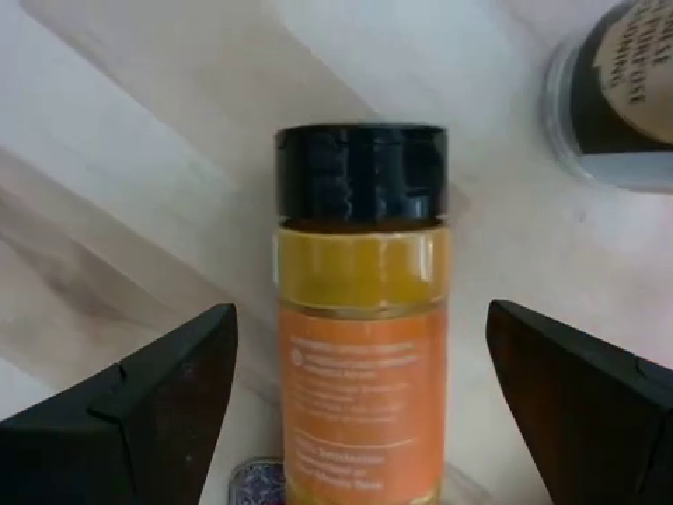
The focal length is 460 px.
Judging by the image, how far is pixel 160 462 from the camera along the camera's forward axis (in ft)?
0.222

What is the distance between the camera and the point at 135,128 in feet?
0.438

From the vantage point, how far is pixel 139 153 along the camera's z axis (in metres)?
0.135

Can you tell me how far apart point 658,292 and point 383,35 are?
0.134m

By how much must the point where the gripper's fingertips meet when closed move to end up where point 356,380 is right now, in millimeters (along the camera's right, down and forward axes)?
(-4, 13, 0)

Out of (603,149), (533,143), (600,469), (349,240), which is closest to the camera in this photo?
(600,469)

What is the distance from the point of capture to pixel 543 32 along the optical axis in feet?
0.477

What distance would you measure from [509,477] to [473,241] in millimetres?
92

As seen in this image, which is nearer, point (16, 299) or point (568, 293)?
point (16, 299)

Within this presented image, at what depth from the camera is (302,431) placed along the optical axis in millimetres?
118

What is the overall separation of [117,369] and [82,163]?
86 millimetres

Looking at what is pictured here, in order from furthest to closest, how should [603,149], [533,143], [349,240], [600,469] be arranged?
[533,143] > [603,149] > [349,240] > [600,469]

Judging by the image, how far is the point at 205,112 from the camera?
13.5 cm

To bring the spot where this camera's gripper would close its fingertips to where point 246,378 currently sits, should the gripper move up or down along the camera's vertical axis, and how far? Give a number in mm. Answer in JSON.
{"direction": "down", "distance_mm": 24}

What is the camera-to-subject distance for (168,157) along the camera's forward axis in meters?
0.136

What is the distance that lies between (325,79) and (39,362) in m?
0.125

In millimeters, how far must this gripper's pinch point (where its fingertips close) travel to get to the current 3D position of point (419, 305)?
12

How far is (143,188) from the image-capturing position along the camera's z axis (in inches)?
5.38

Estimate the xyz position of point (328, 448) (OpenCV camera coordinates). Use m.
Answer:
(-0.002, 0.049, 0.114)

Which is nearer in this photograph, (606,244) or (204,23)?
(204,23)

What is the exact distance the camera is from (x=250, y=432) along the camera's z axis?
0.154 meters

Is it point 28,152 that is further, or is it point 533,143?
point 533,143

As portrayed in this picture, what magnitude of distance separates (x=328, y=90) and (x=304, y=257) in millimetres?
60

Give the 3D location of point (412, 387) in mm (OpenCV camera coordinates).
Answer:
(18, 33, 111)

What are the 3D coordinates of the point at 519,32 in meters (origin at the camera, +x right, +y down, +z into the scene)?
(0.058, -0.070, 0.144)

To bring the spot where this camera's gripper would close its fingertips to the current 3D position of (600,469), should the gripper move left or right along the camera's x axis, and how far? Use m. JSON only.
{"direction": "right", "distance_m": 0.032}

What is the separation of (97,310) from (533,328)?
124 mm
